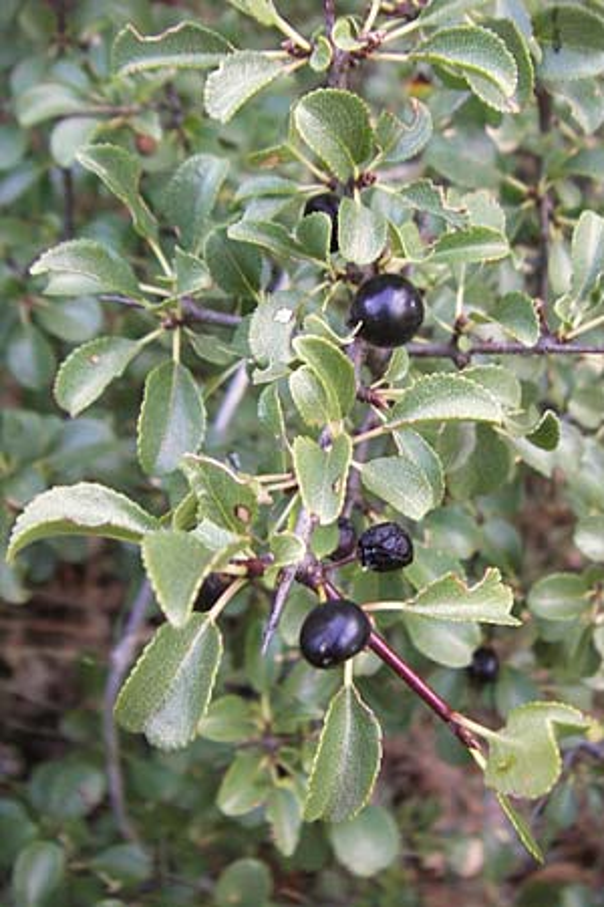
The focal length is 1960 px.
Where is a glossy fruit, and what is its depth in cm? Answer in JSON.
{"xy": [387, 311], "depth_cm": 21.1}
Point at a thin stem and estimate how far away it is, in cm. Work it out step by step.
Position in the image: (109, 700)
Edges: (123, 837), (145, 579)
Size in the image = sqrt((145 - 123)^2 + (837 - 579)^2) = 259 px
Physical size ≈ 4.0 cm
Distance = focal length * physical size / size in the image = 1960 * 4.0 / 259 = 30.3 cm
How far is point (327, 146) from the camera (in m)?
0.213
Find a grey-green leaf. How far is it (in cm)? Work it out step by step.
Position in the image: (79, 516)
Edges: (17, 521), (154, 516)
Size in the image = sqrt((154 - 17)^2 + (521 - 516)^2) = 137 px
Physical size ≈ 1.3 cm
Distance = focal length * physical size / size in the image = 1960 * 1.3 / 137 = 18.6 cm
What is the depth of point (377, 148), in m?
0.221
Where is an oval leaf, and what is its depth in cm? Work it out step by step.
Position in the image: (345, 760)
Edges: (331, 821), (357, 692)
Size in the image = sqrt((357 - 331)^2 + (821 - 692)^2) = 132 px
Physical size ≈ 1.3 cm
Distance = focal length * physical size / size in the image = 1960 * 1.3 / 132 = 19.3 cm
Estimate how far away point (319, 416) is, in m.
0.203
